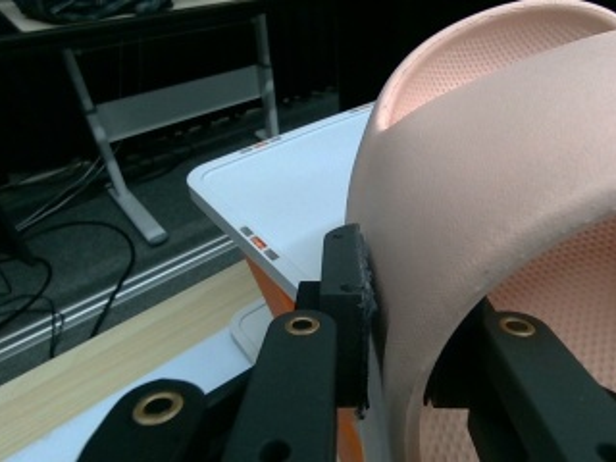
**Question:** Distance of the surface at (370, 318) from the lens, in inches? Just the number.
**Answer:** 3.2

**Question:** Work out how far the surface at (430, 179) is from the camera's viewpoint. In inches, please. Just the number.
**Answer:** 3.1

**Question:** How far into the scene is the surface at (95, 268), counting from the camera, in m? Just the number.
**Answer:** 1.498

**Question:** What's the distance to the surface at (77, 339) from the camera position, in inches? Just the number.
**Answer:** 50.0

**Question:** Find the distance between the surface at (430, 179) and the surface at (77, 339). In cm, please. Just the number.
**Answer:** 141.3

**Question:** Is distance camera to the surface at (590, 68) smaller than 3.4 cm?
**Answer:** No.

